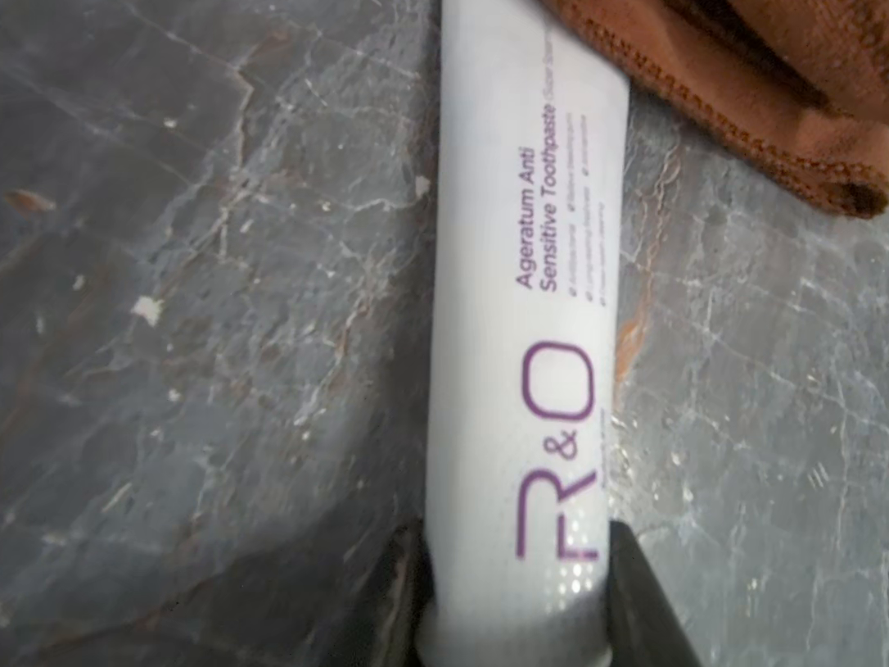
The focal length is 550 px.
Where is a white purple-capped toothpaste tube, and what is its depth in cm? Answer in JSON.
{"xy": [514, 641], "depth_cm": 7.4}
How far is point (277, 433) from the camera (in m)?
0.096
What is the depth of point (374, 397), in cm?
10.3
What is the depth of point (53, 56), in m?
0.097
